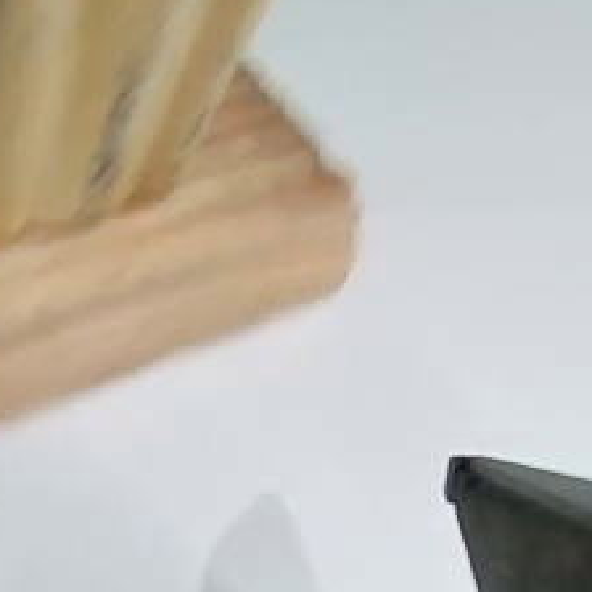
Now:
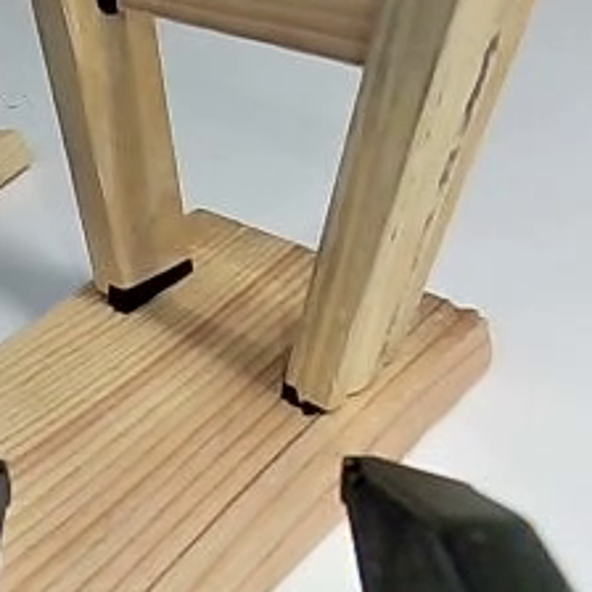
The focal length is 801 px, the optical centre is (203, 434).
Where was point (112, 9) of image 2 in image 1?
out of view
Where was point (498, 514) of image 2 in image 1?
on the gripper
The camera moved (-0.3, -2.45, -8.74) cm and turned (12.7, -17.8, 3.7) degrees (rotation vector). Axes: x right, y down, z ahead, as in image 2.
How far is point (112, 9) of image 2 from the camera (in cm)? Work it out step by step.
Same point in image 1: out of view, so can't triangulate
Depth ≈ 22.3 cm
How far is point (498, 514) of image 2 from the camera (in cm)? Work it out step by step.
Same point in image 1: it moves with the camera, so can't triangulate
Depth ≈ 7.8 cm
